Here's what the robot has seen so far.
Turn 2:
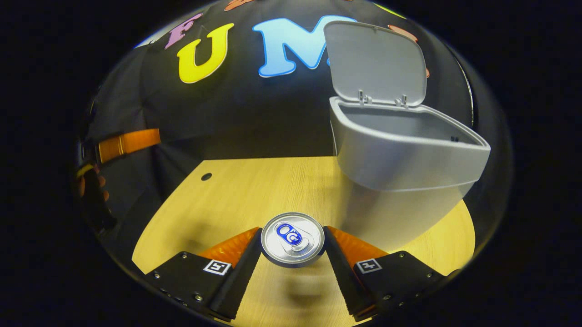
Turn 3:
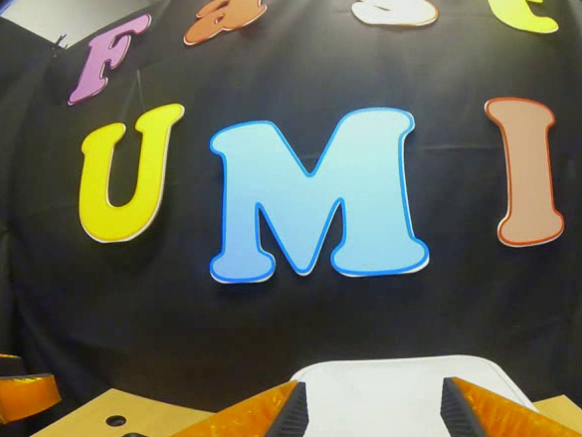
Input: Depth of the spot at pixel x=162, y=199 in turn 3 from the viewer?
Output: Around 0.559 metres.
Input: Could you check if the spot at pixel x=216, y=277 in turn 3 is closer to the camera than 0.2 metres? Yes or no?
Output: No.
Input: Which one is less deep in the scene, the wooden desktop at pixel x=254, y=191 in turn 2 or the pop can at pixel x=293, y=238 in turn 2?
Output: The pop can, I think.
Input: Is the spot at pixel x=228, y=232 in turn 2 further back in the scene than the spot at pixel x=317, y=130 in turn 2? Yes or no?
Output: No.
